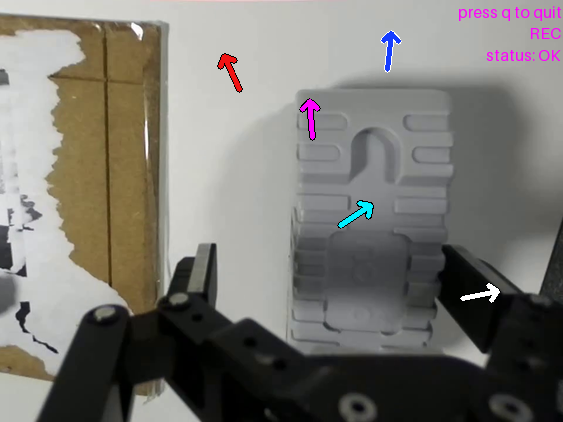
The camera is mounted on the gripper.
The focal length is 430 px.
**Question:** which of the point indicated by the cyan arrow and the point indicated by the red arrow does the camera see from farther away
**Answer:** The point indicated by the red arrow

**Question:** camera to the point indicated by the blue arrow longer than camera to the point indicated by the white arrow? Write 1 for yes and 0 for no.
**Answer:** 1

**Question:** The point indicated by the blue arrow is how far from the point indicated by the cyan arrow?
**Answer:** 8.2 cm

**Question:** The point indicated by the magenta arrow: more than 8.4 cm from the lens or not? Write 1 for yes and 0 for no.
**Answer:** 1

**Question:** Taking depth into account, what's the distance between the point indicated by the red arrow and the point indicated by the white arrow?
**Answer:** 14.3 cm

